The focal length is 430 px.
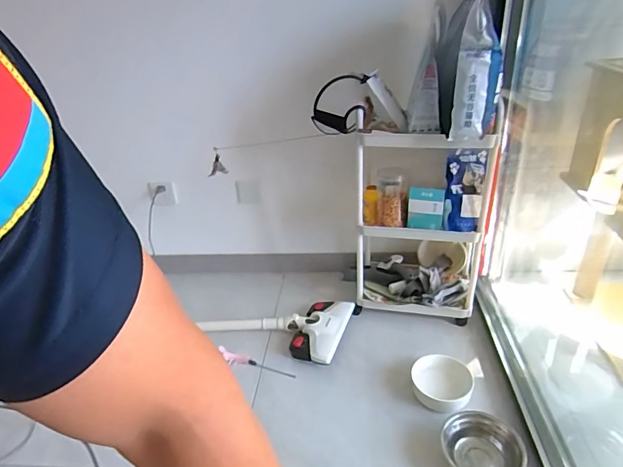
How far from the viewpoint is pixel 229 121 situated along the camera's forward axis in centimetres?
188.3

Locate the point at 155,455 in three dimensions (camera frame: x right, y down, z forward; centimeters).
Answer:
(-9.3, 13.2, 25.5)

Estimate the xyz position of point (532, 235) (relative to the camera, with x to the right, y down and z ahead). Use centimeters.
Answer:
(83.5, 0.7, 162.1)

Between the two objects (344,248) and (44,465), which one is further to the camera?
(344,248)

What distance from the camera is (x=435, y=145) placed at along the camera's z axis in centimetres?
108.7

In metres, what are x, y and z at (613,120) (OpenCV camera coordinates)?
(0.755, -0.282, 1.068)

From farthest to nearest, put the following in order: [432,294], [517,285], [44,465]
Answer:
[517,285] → [432,294] → [44,465]

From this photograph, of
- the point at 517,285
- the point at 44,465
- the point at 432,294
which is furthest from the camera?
the point at 517,285

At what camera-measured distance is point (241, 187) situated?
155.3 cm

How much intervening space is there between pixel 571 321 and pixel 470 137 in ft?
2.587

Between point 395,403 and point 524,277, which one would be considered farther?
point 524,277

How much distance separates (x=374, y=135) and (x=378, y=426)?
28.96 inches

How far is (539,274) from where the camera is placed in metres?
1.559

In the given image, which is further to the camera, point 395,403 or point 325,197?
point 325,197

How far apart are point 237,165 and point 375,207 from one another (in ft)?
1.740

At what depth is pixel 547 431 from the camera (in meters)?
0.997

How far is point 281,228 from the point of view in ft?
5.331

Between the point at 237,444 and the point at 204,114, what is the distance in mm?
1824

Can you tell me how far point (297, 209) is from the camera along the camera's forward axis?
1.583 meters

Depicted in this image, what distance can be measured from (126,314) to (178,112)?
1.773 metres

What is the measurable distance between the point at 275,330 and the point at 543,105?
0.960 m

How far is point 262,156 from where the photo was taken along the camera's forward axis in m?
1.476

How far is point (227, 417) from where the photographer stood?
25.8 cm
